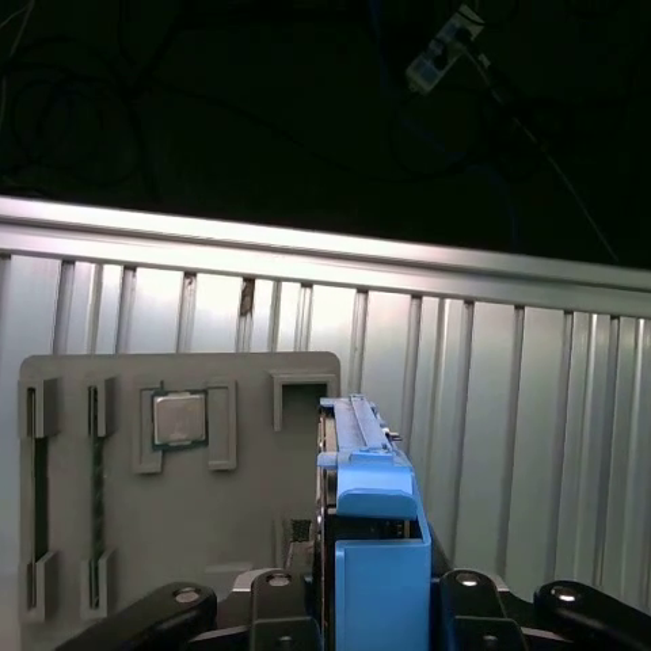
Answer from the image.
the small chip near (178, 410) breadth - 1.3 inches
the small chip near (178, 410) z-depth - 13.6 inches
